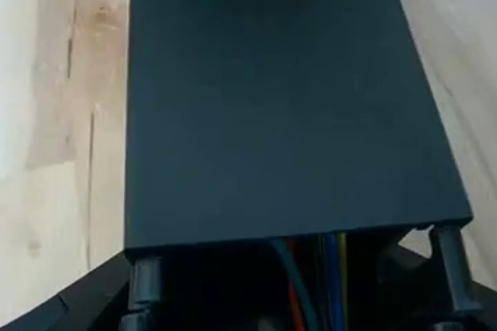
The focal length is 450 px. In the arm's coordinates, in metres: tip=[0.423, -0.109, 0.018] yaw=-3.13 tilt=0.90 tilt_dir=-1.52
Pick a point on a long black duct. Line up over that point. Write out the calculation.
Long black duct: pixel (278, 90)
Spot straight below the gripper: (266, 257)
Gap right in the picture ≈ 0.001 m
Gap up in the picture ≈ 0.015 m
Picture right, in the arm's axes = (cos(yaw), sin(yaw)) = (cos(-3.13), sin(-3.13)) = (-1.000, -0.012)
Picture up, in the arm's axes = (-sin(yaw), cos(yaw)) = (0.012, -1.000)
Move = gap right × picture right + gap up × picture up = 0.001 × (-1.000, -0.012) + 0.015 × (0.012, -1.000) = (-0.001, -0.015) m
Target = tip + move = (0.423, -0.109) + (-0.001, -0.015) = (0.422, -0.124) m
Length of the move = √((-0.001)² + (-0.015)²) = 0.015 m
Lined up before the move (within 0.02 m)? 0.015 < 0.02, so yes
